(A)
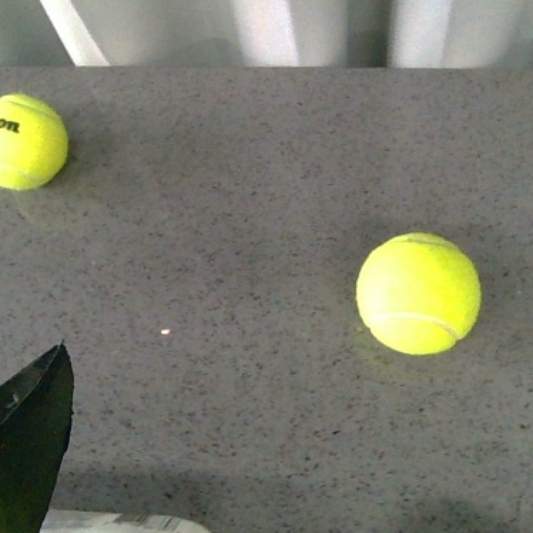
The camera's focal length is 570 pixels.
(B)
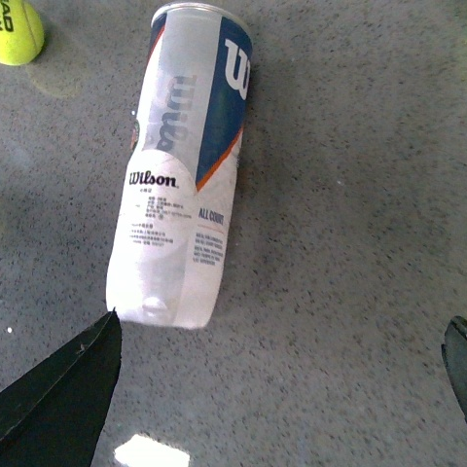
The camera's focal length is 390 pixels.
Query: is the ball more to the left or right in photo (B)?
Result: Left
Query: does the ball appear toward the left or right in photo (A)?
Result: Right
